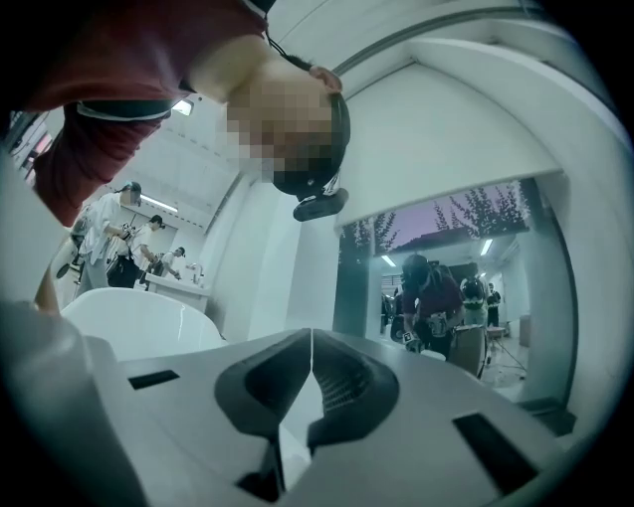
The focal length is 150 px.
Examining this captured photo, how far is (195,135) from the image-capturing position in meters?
1.629

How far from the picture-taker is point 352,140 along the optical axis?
2.265 feet

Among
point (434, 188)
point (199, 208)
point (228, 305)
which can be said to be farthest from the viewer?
point (199, 208)

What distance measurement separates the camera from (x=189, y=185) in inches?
106.89

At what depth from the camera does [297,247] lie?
0.418 metres

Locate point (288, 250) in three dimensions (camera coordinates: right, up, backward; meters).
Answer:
(-0.086, 0.010, -0.444)

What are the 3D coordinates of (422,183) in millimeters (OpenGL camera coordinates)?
(309, 206, -366)

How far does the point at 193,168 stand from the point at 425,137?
11.999 feet

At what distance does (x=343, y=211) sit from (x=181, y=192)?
450.0 centimetres

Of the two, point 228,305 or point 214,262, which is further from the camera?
point 214,262

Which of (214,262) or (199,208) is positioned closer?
(214,262)

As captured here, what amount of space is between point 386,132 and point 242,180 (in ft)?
7.592

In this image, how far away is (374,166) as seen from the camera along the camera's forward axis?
0.519m

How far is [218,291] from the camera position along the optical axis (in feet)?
4.778

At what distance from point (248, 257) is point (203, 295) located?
0.464 meters

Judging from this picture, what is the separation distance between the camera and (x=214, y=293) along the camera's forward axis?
1563 millimetres

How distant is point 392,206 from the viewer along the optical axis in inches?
16.39

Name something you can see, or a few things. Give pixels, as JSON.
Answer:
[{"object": "doorway", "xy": [436, 287]}]
